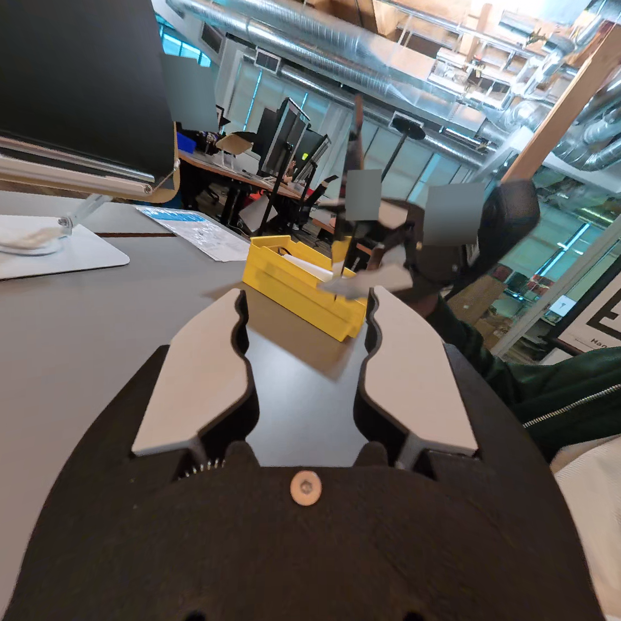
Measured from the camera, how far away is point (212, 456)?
0.219 feet

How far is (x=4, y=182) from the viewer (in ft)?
6.244

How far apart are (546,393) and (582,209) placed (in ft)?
20.200

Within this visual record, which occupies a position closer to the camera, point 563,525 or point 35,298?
point 563,525

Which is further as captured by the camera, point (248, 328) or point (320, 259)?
point (320, 259)

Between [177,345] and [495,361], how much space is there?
48.7cm

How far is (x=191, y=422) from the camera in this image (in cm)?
6.6

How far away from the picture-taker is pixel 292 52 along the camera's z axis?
480.7cm

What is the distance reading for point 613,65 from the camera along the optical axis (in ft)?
6.431

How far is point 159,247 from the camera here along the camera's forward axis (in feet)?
1.812

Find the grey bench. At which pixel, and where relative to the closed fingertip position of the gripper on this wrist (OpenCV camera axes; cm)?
(84, 336), offset (-25.5, 3.8, 15.1)

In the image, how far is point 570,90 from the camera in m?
2.089

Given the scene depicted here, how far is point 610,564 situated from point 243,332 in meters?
0.343

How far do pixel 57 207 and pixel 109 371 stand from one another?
453 millimetres

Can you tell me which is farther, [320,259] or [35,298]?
[320,259]

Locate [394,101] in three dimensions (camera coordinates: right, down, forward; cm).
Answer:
(149.5, -371.8, 463.9)

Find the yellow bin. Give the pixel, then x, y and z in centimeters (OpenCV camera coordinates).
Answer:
[295, 285], at (-3.1, -5.2, 54.4)

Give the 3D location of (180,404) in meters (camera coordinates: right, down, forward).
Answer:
(-0.035, 0.025, 0.070)

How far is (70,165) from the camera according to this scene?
0.996 ft
